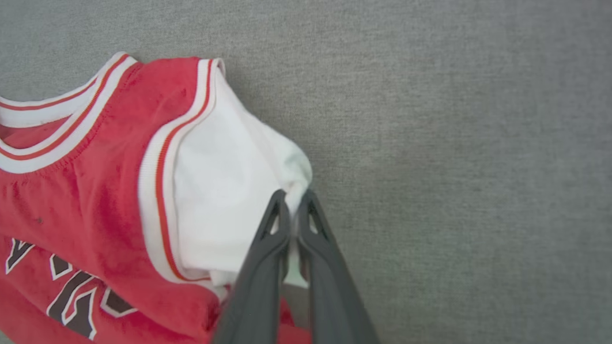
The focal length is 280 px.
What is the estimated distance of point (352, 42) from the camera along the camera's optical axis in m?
0.162

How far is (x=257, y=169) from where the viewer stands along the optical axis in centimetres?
12.9

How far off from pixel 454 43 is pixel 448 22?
1.3 cm

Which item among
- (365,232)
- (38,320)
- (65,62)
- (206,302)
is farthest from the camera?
(65,62)

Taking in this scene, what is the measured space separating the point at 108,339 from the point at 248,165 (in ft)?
0.377

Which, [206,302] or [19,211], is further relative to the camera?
[19,211]

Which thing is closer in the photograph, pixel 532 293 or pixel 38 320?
pixel 532 293

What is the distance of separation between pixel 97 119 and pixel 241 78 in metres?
0.097

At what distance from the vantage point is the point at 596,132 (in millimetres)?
134

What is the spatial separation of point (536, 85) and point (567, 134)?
2.8cm

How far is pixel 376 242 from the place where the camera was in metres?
0.143

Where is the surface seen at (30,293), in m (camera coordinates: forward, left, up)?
(0.162, 0.179, -0.078)

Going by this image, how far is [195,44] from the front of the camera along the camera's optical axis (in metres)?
0.182

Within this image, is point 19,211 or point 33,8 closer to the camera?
point 19,211

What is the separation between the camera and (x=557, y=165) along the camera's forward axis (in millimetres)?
135

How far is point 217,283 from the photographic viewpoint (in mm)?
130

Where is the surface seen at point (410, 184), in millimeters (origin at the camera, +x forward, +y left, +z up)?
(144, -52, -6)

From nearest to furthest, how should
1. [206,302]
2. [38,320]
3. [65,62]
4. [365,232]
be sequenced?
[206,302]
[365,232]
[38,320]
[65,62]

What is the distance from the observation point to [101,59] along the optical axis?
0.647ft

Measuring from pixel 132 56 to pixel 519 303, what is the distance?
0.270 meters

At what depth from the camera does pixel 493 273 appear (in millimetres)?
133

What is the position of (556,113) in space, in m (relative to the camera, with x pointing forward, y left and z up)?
(0.138, -0.121, 0.028)

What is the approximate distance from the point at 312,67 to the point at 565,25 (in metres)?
0.131
